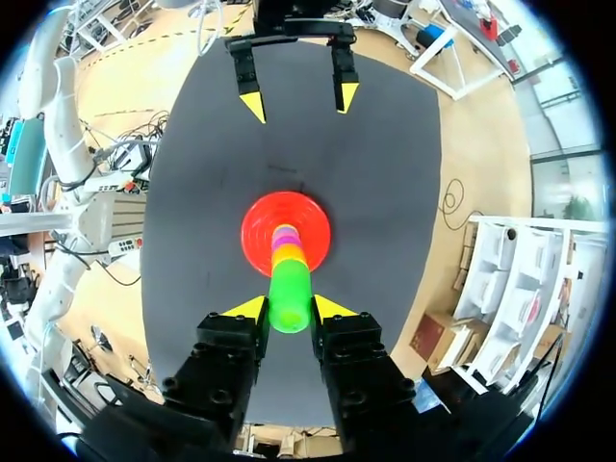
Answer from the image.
| the spot at (341, 233) distance from lens | 0.404 m |
| distance from camera to the spot at (373, 308) | 0.418 m |
| the spot at (259, 180) z-depth | 0.391 m |
| the spot at (259, 180) / the spot at (397, 338) distance | 0.513 m |
